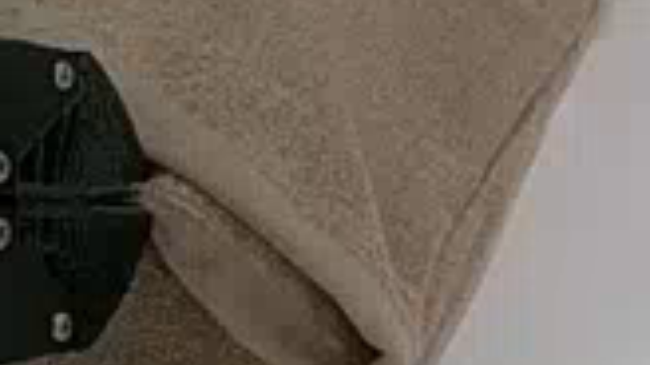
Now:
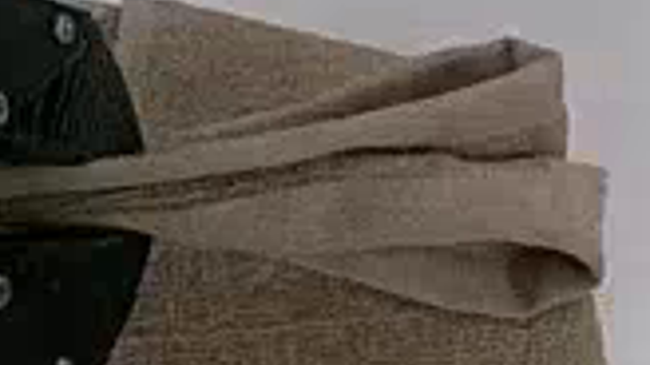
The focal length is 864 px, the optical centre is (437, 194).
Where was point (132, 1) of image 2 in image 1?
out of view
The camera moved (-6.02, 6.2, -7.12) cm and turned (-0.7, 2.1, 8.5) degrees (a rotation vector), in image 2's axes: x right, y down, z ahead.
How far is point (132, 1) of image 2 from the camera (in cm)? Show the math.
Match in image 1: out of view, so can't triangulate
Depth ≈ 28.3 cm
